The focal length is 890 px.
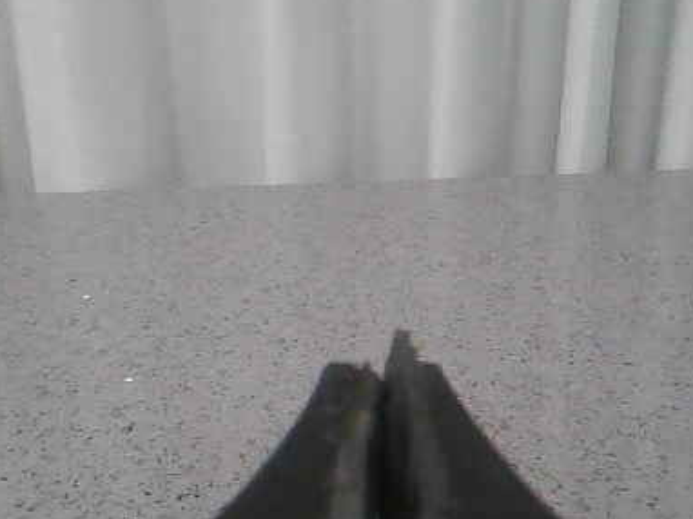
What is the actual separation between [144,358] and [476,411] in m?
0.178

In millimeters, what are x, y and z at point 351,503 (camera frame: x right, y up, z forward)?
(0, -22, 83)

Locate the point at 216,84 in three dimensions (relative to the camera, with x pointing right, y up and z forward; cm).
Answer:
(-10.1, 13.7, 69.7)

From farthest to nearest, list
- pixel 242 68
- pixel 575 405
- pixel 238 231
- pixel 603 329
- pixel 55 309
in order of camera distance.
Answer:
1. pixel 242 68
2. pixel 238 231
3. pixel 55 309
4. pixel 603 329
5. pixel 575 405

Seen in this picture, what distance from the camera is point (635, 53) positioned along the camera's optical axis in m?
0.707

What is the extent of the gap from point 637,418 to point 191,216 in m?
0.362

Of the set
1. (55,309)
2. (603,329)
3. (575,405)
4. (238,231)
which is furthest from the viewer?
(238,231)

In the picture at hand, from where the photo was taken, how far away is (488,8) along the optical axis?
67.4 centimetres

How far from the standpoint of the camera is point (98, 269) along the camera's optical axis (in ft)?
1.903

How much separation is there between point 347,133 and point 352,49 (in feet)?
0.222

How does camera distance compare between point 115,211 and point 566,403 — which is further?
point 115,211

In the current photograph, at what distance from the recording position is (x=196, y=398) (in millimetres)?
443

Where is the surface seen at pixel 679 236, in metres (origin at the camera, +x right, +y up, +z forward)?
(0.230, 0.016, 0.608)

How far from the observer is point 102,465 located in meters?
0.399

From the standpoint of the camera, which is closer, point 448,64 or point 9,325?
point 9,325

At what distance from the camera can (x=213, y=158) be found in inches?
28.55

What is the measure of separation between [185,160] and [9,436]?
351 mm

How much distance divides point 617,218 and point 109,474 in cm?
40.4

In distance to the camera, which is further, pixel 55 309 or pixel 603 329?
pixel 55 309

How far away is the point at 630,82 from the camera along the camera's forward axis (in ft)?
2.354

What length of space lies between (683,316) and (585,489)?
0.564 ft

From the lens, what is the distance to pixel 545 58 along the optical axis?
0.704 meters

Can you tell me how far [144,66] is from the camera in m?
0.689
